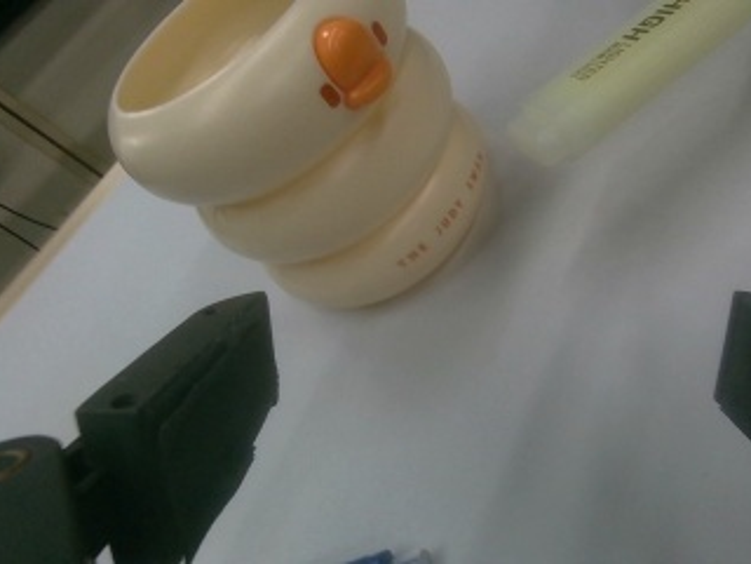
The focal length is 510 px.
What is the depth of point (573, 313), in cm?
16.1
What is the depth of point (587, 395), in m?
0.146
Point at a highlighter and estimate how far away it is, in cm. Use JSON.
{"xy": [594, 95], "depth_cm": 13.2}
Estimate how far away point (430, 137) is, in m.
0.161
